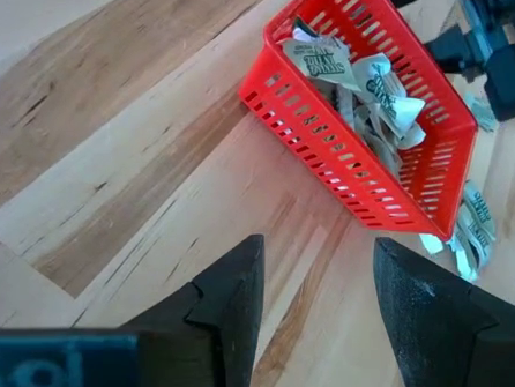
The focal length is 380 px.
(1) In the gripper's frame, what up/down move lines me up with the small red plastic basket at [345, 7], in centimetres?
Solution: 9 centimeters up
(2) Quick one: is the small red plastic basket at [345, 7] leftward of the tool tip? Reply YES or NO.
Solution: NO
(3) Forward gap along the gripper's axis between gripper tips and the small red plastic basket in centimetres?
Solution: 18 centimeters
